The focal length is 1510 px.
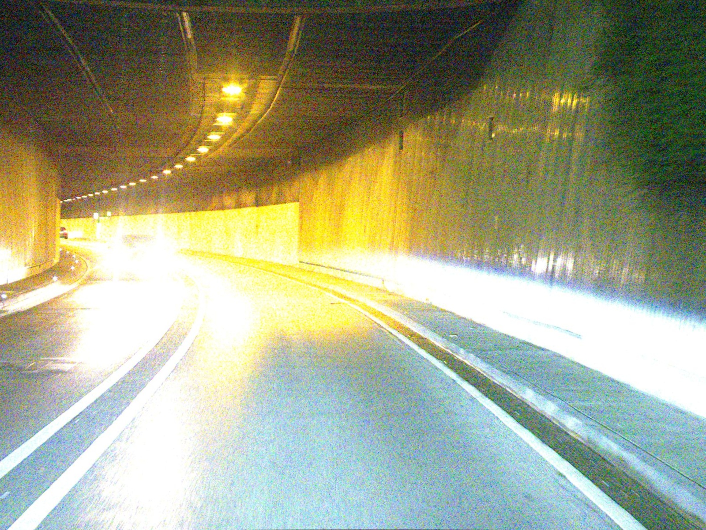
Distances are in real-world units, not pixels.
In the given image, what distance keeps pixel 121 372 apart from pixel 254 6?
27.0ft

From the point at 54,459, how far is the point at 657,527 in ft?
14.0

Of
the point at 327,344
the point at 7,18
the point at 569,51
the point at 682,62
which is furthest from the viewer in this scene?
the point at 7,18

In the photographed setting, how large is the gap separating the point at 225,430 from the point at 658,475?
157 inches

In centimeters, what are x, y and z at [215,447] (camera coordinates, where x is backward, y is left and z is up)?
(-1104, 100, -132)

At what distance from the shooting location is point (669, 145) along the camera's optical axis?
34.0 feet

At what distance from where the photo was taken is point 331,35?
26211 mm

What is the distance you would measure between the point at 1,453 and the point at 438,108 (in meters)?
21.5

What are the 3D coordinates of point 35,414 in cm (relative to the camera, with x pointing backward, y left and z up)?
(-1281, 269, -125)

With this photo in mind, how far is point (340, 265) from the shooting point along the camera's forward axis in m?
50.8

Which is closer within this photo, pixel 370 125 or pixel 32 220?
pixel 32 220

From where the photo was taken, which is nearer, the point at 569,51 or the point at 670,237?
the point at 670,237

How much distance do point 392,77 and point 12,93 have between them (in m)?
9.61

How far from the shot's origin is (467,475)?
9.79 metres

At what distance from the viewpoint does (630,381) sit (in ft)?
47.6

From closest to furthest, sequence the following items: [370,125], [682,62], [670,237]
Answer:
1. [682,62]
2. [670,237]
3. [370,125]

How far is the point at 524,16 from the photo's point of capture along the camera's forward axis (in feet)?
71.1

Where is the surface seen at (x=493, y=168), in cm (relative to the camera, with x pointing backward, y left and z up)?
(-2393, -222, 152)

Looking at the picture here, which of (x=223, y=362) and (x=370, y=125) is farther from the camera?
(x=370, y=125)

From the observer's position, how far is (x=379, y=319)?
27.9 meters

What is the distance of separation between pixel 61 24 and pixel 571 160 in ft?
38.6

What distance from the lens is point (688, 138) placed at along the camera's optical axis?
32.2 feet

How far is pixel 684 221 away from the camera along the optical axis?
40.4 feet
